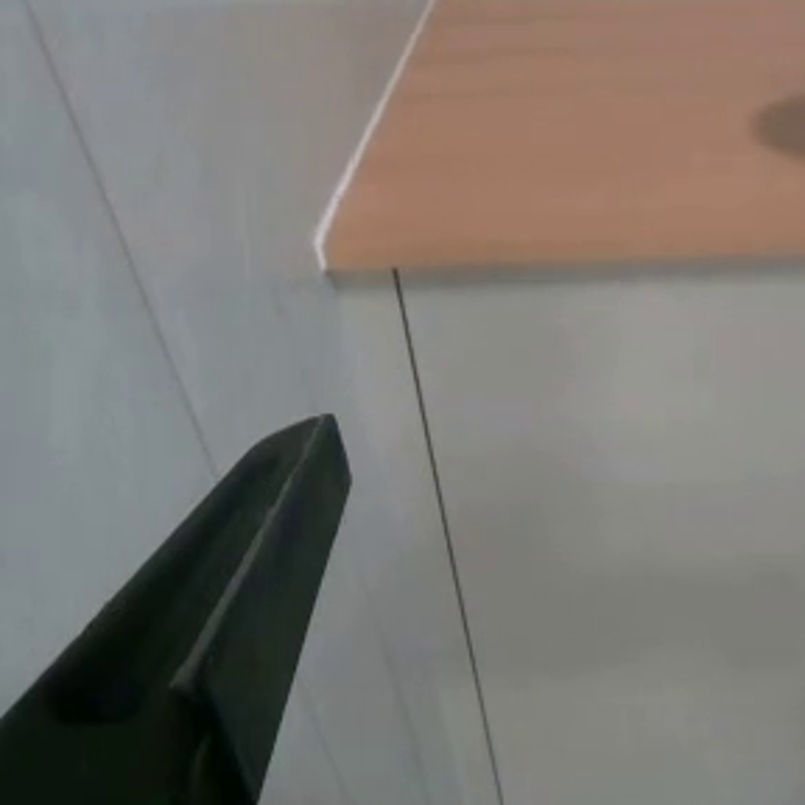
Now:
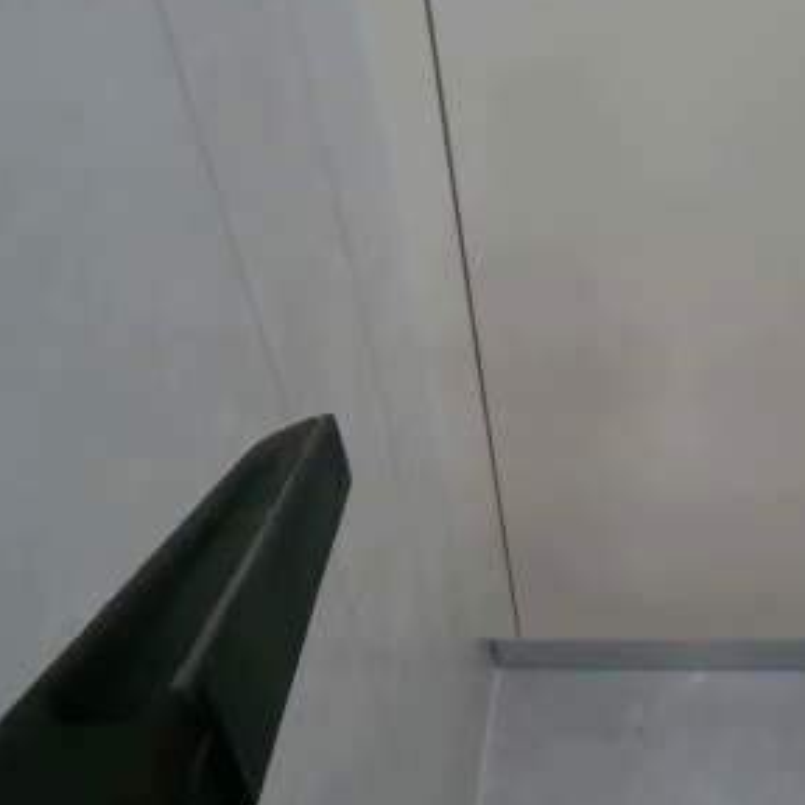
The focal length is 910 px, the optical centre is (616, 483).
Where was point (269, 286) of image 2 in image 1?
[328, 758]
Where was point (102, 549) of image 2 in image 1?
out of view
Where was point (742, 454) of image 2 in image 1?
[679, 697]
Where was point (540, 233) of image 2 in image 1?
[510, 573]
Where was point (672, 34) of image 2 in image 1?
[605, 457]
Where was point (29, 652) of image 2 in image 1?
out of view
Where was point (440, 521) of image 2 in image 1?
[438, 766]
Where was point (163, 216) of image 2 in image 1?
[276, 802]
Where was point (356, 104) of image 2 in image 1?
[369, 536]
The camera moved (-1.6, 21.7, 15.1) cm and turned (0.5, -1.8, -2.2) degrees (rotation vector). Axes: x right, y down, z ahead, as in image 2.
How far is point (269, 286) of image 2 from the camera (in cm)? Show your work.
In image 1: (328, 758)
Lens distortion: small
Without the rotation = (328, 758) rotated by (-0.5, 1.8, 2.2) degrees = (348, 753)
Parallax in y = 753 − 286 = 467 px
Pixels from centre = 753 − 483 = 270 px
Depth = (focal length × move down − pixels from centre × move ahead) ÷ parallax = (910 × 21.7 − 270 × 15.1) ÷ 467 = (19747 − 4077) ÷ 467 = 15670 ÷ 467 = 33.6 cm
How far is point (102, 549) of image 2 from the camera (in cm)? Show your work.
In image 1: out of view, so can't triangulate
Depth by eye ≈ 23.2 cm
